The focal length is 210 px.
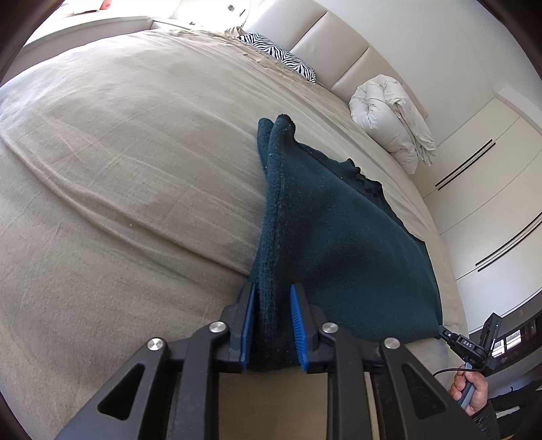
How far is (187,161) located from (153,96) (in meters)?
0.10

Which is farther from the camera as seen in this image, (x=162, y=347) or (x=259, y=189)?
(x=259, y=189)

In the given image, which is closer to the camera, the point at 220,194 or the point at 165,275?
the point at 165,275

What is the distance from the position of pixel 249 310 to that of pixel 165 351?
43mm

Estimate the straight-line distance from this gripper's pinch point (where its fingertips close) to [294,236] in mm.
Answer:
44

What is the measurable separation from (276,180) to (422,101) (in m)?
2.34

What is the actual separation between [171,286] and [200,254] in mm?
26

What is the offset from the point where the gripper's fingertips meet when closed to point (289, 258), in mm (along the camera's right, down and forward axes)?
(13, -17, 10)

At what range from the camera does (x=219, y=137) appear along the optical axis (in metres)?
0.18

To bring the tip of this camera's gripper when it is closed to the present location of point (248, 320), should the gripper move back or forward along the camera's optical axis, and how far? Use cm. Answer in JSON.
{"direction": "back", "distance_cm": 4.6}

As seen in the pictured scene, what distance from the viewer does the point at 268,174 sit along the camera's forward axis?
0.17 metres

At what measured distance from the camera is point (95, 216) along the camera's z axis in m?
0.08

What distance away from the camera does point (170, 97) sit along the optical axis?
0.541 feet

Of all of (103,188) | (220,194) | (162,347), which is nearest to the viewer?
(162,347)

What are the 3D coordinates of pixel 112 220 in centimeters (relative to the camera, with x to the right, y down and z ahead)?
(-8.3, -0.7, 8.7)

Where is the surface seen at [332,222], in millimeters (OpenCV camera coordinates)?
(59, -10, 192)

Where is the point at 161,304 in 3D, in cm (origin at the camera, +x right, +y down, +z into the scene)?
(-5.2, 3.4, 8.6)

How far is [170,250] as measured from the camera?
0.10 m

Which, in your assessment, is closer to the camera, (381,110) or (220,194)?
(220,194)

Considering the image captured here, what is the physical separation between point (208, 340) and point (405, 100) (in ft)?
4.69

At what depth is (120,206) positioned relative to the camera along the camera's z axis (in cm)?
9.2

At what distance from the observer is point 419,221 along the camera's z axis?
2.126 feet

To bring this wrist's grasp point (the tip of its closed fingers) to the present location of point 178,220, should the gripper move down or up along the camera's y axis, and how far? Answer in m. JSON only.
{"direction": "up", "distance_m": 0.042}

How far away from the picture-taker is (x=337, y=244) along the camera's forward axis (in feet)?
0.59

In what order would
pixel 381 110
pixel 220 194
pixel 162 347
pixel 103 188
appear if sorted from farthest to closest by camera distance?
pixel 381 110 → pixel 220 194 → pixel 103 188 → pixel 162 347

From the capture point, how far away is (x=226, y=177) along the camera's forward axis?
0.16 metres

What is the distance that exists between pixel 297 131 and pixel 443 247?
111.7 centimetres
